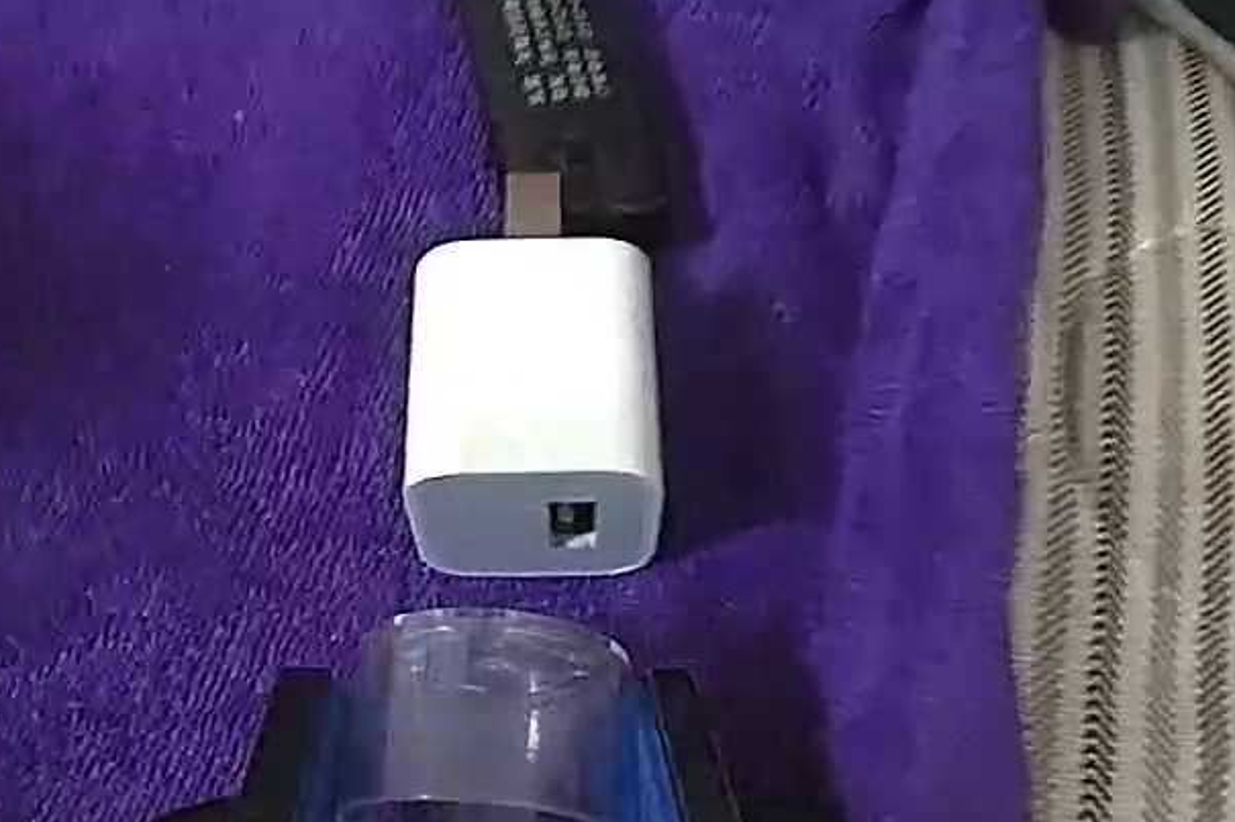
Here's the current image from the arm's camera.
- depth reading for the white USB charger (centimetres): 12.4
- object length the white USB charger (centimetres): 3.7
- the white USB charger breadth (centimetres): 2.5
